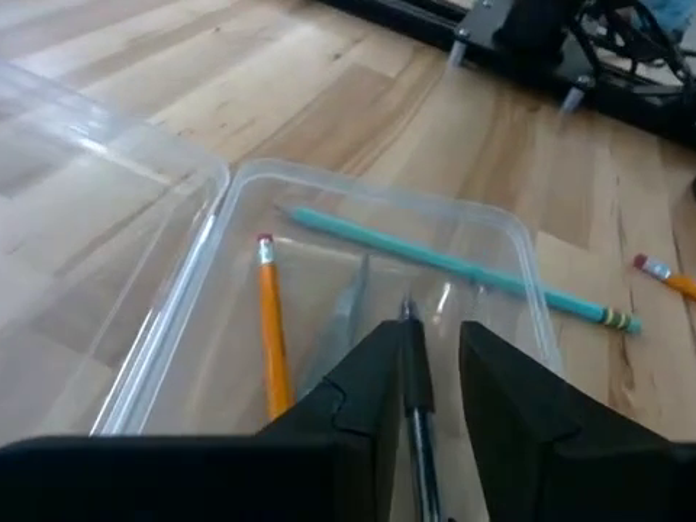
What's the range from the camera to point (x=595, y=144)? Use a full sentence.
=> The distance between the camera and point (x=595, y=144) comes out to 358mm.
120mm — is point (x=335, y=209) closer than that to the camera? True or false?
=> false
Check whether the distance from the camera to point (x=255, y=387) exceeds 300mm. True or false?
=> false
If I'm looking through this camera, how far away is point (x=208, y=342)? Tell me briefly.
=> Point (x=208, y=342) is at a depth of 183mm.
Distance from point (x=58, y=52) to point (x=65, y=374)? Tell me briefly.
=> The distance from point (x=65, y=374) to point (x=58, y=52) is 228mm.
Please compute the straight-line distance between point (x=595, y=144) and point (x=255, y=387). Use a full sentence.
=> The direct distance between point (x=595, y=144) and point (x=255, y=387) works out to 326mm.
